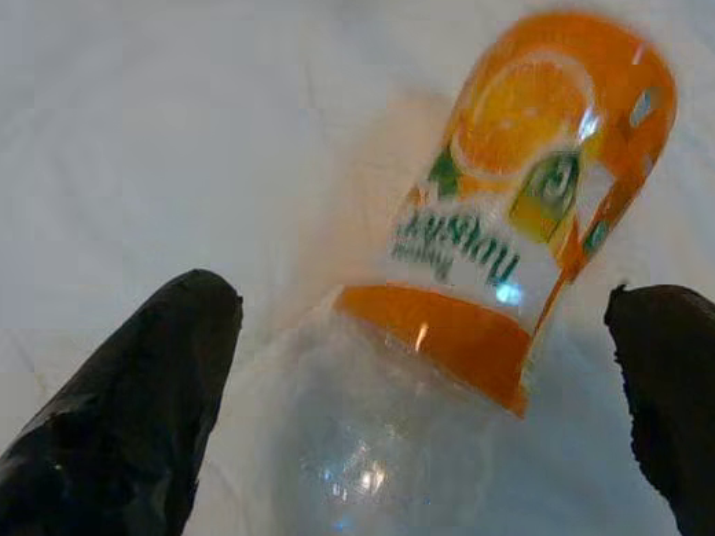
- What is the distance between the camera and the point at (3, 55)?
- around 19.8 cm
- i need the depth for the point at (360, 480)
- around 13.7 cm
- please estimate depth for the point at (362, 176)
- around 17.8 cm
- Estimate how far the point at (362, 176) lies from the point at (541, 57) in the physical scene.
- around 6.7 cm
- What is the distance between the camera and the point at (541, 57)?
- around 13.1 cm
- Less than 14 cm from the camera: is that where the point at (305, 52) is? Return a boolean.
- false
